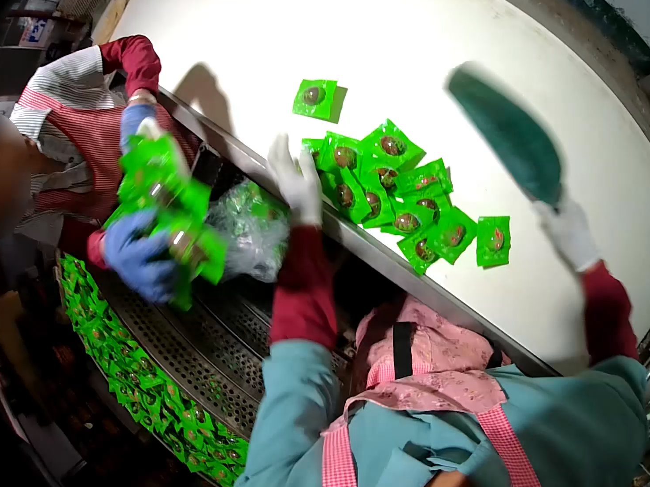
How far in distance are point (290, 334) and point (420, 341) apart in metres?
0.227

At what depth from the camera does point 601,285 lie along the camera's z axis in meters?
0.242

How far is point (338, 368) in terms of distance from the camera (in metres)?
0.882

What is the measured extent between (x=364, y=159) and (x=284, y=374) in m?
0.390

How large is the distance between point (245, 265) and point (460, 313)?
56.9 cm

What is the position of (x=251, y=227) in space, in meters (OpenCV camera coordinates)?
(-0.228, -0.047, 0.818)

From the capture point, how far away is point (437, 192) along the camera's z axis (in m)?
0.441

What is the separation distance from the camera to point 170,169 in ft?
0.799

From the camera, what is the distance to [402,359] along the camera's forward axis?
403mm

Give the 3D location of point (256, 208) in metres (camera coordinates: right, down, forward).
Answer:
(-0.204, -0.100, 0.773)

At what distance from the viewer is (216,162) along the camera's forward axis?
2.349 ft

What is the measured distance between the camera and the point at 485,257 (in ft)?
1.439

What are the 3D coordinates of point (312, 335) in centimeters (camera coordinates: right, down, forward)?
(-1.9, 13.3, 37.6)

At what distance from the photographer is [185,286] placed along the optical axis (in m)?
0.339

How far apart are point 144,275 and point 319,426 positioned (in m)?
0.281

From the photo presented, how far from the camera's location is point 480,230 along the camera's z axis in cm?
43.0
